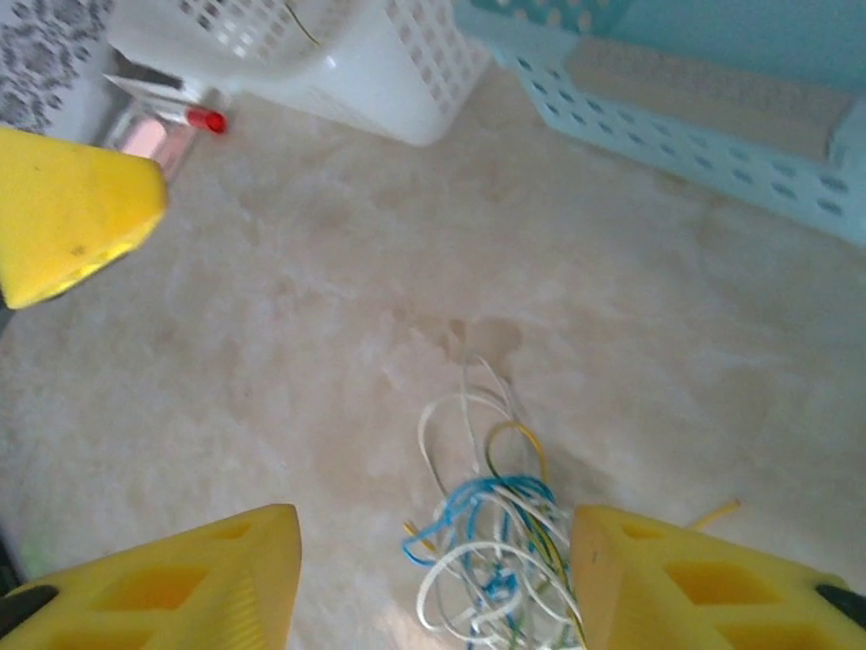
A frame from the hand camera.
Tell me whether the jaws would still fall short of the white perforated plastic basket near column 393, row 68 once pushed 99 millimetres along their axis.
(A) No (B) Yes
B
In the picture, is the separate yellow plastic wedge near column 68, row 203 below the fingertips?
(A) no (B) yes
A
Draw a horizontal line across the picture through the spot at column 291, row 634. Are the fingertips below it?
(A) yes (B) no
B
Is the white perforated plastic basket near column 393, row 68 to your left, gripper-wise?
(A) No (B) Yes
B
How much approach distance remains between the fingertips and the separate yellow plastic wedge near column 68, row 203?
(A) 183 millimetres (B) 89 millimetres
B
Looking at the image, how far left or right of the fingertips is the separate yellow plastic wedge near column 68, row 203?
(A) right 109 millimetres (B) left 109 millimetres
B
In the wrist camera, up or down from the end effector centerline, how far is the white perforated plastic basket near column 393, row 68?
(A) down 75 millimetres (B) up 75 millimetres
B
